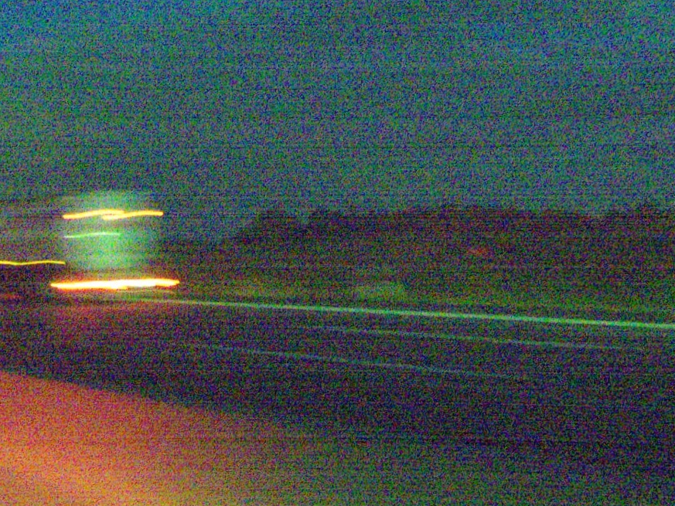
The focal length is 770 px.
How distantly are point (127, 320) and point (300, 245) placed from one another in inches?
814

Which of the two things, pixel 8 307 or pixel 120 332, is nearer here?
pixel 120 332

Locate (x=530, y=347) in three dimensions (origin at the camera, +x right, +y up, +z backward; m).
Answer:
(3.03, -1.45, -12.62)

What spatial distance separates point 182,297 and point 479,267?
1129cm

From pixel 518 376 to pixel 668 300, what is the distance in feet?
48.5

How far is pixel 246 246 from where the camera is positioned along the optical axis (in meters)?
41.2

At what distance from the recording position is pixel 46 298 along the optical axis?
23442 millimetres

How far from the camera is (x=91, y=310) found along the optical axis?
68.5 feet

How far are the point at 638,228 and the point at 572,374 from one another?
22.5 m

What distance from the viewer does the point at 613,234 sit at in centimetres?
3191

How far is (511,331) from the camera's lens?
48.4 feet

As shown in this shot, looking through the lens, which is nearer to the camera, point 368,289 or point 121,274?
point 121,274

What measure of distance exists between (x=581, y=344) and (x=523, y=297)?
486 inches

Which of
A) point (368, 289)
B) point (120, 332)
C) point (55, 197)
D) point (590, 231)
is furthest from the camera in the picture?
point (590, 231)

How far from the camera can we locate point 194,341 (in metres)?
13.4

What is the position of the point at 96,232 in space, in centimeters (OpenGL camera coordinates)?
(-703, 60, -2187)

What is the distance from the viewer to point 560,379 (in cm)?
938

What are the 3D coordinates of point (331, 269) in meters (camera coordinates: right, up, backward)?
(-0.30, -0.64, -31.71)

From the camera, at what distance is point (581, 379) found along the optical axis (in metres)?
9.40

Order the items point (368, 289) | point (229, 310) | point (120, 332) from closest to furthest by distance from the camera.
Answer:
point (120, 332), point (229, 310), point (368, 289)

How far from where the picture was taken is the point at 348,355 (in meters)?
11.6

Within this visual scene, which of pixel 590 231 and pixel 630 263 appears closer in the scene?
pixel 630 263

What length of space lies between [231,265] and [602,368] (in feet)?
85.9
